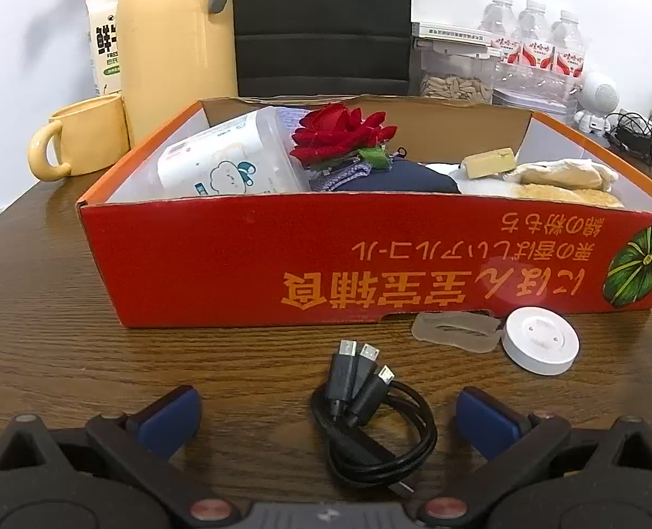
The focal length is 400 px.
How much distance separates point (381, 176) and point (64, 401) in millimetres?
197

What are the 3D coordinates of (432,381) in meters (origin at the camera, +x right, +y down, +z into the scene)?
(0.046, 0.050, 0.163)

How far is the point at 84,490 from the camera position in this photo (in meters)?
0.053

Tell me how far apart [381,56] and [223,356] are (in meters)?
0.461

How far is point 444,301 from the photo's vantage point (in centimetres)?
18.3

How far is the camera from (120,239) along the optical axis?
15.5 cm

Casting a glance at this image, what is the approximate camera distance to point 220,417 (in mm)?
148

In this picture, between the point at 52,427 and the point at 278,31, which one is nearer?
the point at 52,427

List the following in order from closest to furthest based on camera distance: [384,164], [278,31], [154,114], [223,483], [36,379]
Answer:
[223,483], [36,379], [384,164], [154,114], [278,31]

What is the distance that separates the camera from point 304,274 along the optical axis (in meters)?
0.170

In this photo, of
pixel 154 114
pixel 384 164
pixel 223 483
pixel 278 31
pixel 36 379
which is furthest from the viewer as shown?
pixel 278 31

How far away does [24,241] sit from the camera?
275mm

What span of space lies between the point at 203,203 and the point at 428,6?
0.590m

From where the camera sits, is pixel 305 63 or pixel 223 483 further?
pixel 305 63

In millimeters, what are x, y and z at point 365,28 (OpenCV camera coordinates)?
(51, -314, 464)

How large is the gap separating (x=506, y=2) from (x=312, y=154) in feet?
1.774

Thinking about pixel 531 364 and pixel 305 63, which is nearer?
pixel 531 364

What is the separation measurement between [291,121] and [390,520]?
286 millimetres

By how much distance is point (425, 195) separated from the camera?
149 millimetres

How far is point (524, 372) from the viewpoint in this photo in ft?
0.541

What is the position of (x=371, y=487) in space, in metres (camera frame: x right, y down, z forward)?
(0.016, 0.077, 0.122)

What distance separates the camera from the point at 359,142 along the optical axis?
20.5 centimetres

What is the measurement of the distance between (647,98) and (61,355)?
960 mm
